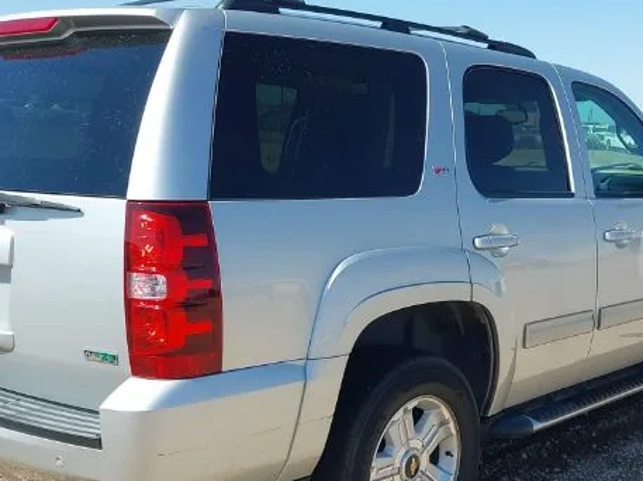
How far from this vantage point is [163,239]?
272 cm

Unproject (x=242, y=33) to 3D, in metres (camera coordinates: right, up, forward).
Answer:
(-0.25, 0.66, 3.10)

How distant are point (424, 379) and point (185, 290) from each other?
1094 millimetres

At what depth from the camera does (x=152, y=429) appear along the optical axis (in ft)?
8.85

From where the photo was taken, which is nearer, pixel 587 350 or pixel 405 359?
pixel 405 359

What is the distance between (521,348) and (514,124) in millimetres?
980

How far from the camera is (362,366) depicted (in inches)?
133

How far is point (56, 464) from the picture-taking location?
9.41 feet

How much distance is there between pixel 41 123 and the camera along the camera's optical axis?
123 inches

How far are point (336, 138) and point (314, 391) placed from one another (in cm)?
89

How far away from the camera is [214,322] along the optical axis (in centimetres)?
278

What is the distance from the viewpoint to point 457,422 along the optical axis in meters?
3.65

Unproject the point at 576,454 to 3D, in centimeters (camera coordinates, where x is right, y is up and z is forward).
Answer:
(133, -112, 482)

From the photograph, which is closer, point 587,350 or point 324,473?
point 324,473

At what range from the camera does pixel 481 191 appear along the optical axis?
3.79 metres

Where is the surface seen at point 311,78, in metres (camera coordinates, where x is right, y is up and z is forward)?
(-0.03, 0.55, 3.30)

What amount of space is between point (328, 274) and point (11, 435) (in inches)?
43.0

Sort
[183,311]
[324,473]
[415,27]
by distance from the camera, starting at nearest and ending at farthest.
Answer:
[183,311]
[324,473]
[415,27]

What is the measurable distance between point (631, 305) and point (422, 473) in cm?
162

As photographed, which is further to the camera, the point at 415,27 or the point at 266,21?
the point at 415,27

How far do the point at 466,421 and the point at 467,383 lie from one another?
0.51ft

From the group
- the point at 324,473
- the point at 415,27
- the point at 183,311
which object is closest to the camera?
the point at 183,311

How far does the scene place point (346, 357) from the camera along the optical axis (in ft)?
10.3
